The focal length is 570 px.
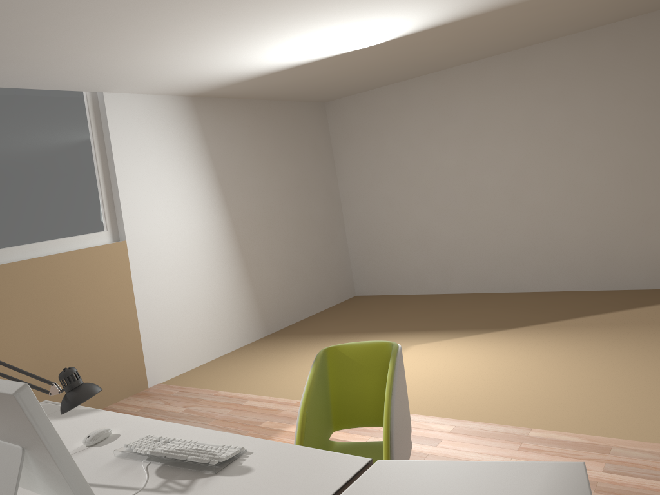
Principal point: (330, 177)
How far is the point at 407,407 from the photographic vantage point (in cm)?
219

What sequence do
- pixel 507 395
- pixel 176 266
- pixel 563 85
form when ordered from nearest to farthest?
pixel 507 395, pixel 176 266, pixel 563 85

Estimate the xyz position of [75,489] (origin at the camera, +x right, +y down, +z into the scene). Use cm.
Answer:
(-62, 76, 139)

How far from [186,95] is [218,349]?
2559 mm

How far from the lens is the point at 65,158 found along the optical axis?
15.6 ft

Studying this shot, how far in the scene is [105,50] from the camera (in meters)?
3.82

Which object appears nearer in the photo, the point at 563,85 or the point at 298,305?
the point at 563,85

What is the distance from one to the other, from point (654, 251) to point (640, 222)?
306mm

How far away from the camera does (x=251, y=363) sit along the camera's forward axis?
5233 mm

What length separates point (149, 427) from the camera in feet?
6.92

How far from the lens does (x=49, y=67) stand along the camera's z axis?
402 cm

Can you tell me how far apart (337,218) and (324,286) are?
940 mm

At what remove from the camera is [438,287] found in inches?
271

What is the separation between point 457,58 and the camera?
19.9 feet

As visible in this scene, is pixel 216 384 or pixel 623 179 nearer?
pixel 216 384

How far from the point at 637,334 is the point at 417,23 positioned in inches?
115

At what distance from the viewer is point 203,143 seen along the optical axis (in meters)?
5.85

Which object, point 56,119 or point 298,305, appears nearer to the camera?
point 56,119

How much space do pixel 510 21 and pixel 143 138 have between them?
3442 mm

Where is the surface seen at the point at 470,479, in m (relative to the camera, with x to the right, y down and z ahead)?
(0.35, 0.75, 1.41)

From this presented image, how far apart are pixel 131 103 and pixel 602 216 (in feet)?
15.5

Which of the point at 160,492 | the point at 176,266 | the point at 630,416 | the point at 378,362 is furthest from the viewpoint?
the point at 176,266

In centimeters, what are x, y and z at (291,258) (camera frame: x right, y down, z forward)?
(-45, 96, 669)
